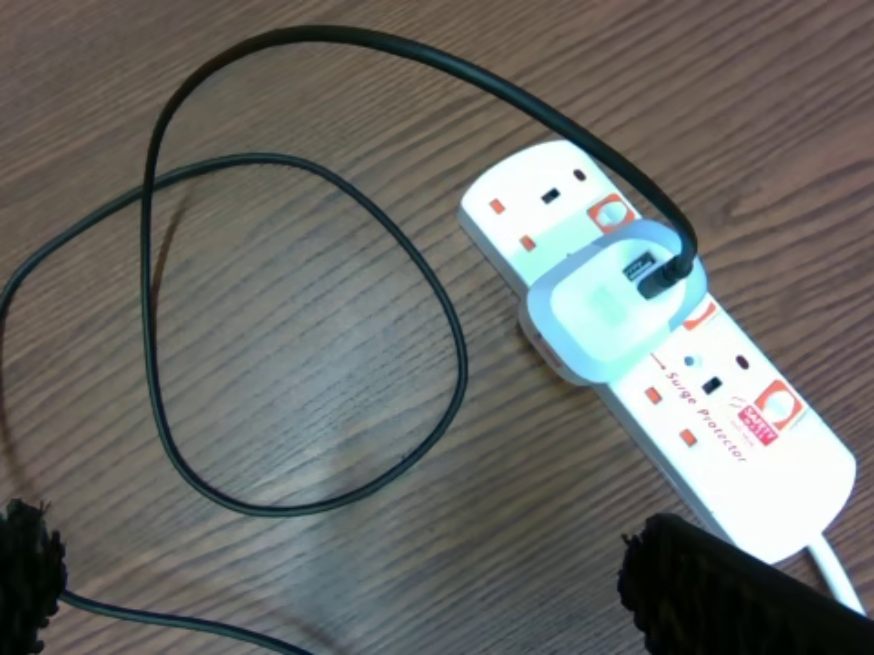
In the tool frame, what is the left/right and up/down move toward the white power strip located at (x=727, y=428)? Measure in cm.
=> Right 15.6 cm and down 7.1 cm
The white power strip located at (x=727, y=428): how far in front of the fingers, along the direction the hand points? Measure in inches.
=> Approx. 5.4 in
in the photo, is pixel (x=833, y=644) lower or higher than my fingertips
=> Lower
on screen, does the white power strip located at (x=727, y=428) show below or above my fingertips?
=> Above
